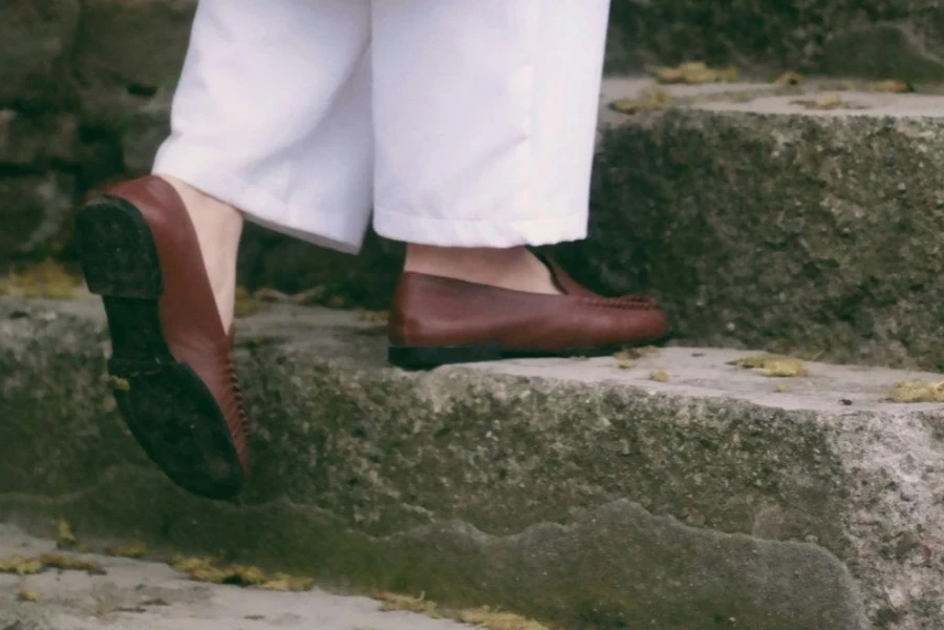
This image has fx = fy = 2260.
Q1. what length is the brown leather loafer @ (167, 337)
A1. 26 cm

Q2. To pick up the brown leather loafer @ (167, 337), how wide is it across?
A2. 9 cm

